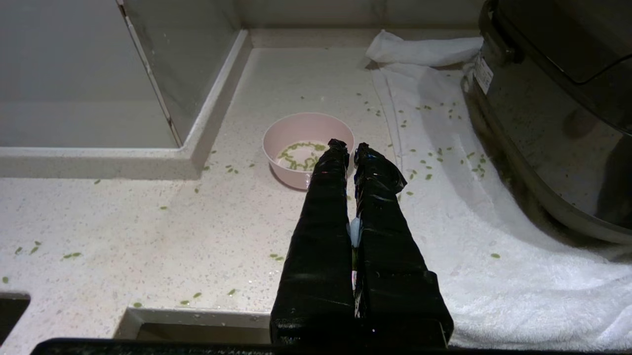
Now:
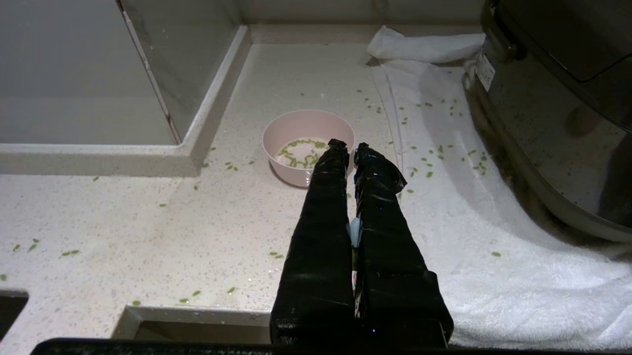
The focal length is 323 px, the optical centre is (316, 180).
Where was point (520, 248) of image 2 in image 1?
[519, 249]
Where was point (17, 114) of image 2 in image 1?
[19, 117]
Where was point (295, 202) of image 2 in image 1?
[295, 205]
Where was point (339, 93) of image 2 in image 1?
[339, 96]
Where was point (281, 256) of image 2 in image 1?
[281, 258]
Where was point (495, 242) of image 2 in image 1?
[495, 244]
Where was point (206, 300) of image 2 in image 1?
[206, 301]
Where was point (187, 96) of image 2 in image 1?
[188, 100]
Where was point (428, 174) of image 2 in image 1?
[428, 177]
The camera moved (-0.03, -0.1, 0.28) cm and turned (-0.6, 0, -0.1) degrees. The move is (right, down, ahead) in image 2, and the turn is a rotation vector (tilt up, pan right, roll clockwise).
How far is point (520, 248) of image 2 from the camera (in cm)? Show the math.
In image 1: (519, 249)
Lens distortion: small
With the camera's turn undone = (519, 249) rotated by (0.6, 0, 0.1) degrees = (518, 246)
Shift in x = 518 − 520 = -2 px, too small to triangulate
Depth ≈ 35.2 cm
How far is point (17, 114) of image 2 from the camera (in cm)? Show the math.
In image 1: (19, 117)
Lens distortion: small
With the camera's turn undone = (19, 117) rotated by (0.6, 0, 0.1) degrees = (18, 113)
Shift in x = 18 − 17 = 1 px, too small to triangulate
Depth ≈ 38.1 cm
